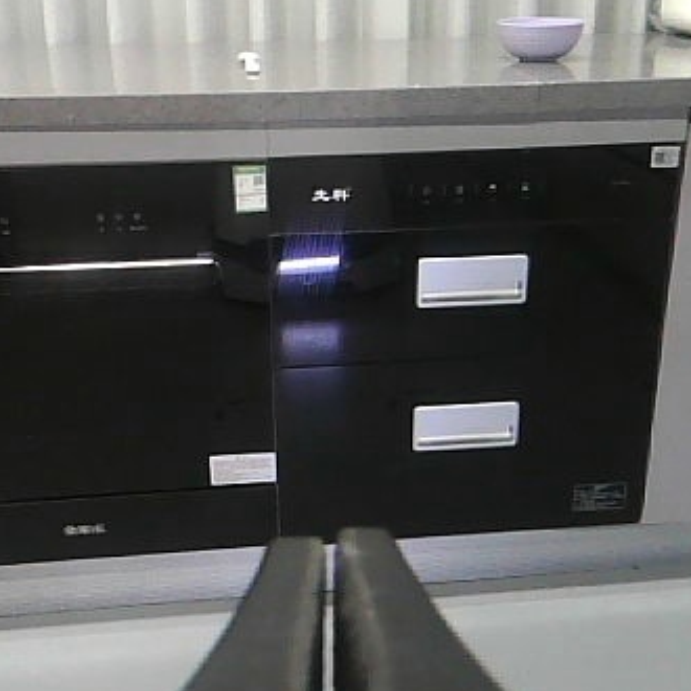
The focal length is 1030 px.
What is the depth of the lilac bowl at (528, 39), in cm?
153.8
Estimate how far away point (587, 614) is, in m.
1.643
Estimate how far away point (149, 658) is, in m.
1.562
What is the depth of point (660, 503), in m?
1.696
